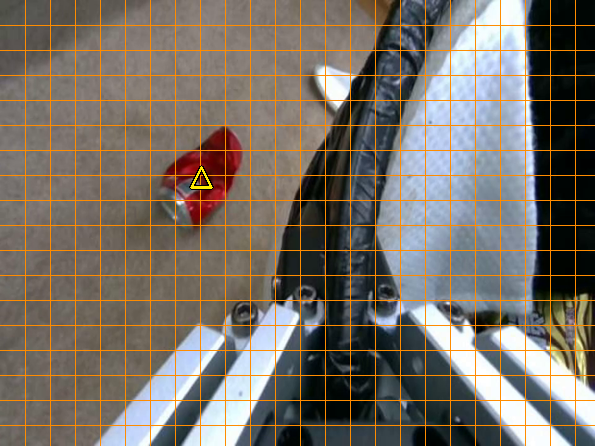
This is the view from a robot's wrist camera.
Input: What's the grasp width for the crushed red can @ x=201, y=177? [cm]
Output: 7.8 centimeters
